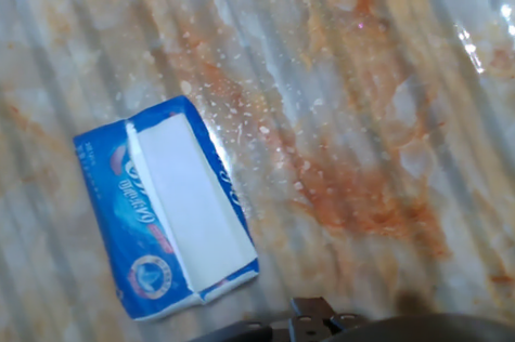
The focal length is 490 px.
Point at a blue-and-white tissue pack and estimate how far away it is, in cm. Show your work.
Pixel: (163, 198)
Edge pixels: (133, 116), (197, 304)
Size in the image = √((197 − 133)² + (304 − 116)²) = 199 px
True size ≈ 13.9 cm
Distance from the camera = focal length × true size / size in the image = 490 × 13.9 / 199 = 34.2 cm
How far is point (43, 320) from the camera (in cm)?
39.1
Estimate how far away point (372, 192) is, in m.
0.394
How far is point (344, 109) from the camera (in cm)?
39.8
